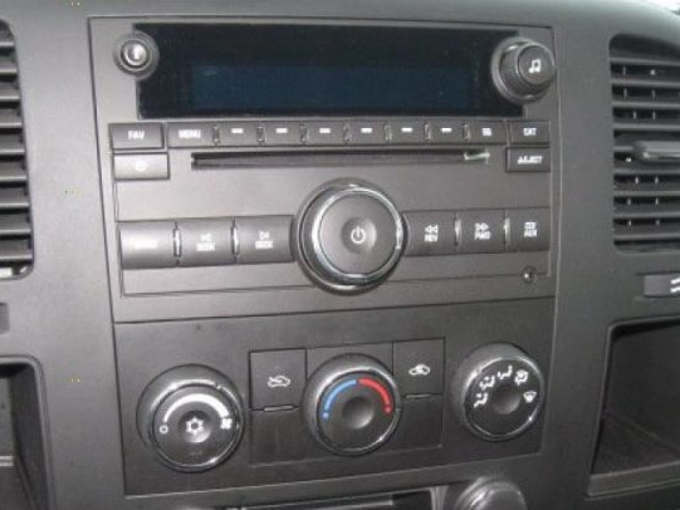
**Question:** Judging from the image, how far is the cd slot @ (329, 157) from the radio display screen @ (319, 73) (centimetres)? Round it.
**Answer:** roughly 4 centimetres

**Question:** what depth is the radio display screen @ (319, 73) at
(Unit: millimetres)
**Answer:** About 568 millimetres from the camera.

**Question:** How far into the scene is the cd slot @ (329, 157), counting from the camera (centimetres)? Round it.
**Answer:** It's about 57 centimetres away.

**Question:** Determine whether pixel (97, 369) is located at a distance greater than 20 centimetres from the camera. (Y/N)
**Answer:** Y

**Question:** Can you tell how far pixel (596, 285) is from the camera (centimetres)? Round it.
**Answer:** It's roughly 62 centimetres from the lens.

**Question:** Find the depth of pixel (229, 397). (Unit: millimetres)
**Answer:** Pixel (229, 397) sits about 573 millimetres away.

